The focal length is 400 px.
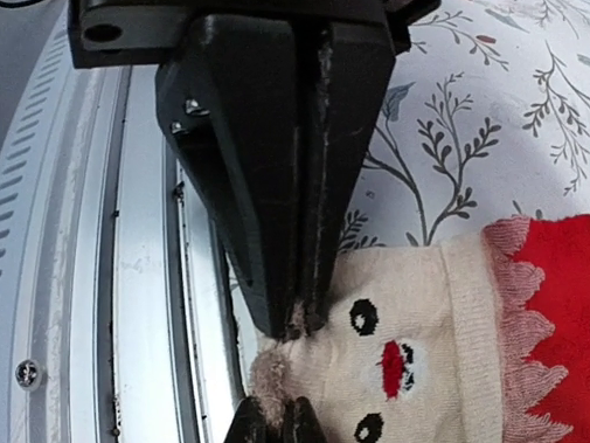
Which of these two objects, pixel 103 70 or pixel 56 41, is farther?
pixel 56 41

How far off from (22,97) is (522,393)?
301 millimetres

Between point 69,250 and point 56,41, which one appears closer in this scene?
point 69,250

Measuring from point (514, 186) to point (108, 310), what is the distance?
0.157 meters

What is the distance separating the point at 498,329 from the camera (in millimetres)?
95

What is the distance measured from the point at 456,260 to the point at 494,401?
4.1cm

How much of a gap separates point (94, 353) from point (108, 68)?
6.73 inches

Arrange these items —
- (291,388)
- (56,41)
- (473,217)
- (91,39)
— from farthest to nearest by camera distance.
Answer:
(56,41)
(473,217)
(291,388)
(91,39)

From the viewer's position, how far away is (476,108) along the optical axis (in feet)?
0.519

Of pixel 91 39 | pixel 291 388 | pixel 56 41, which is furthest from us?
pixel 56 41

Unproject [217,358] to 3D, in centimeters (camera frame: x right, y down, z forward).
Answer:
(-2.3, 4.2, 11.7)

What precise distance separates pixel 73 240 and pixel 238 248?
82 mm

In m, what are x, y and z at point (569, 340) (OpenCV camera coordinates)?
(0.078, 0.034, 0.092)

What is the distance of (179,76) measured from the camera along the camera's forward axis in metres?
0.086

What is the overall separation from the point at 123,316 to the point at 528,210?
150mm

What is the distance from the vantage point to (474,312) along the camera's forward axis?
0.098 meters

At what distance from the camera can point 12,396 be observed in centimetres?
11.1

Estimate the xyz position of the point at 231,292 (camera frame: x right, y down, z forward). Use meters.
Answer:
(-0.021, 0.023, 0.128)

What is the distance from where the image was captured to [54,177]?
6.55 inches

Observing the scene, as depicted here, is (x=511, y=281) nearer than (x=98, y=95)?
Yes

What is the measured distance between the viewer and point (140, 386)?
0.373 feet

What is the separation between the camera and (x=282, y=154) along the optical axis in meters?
0.083

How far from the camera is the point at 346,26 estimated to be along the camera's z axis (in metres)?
0.082
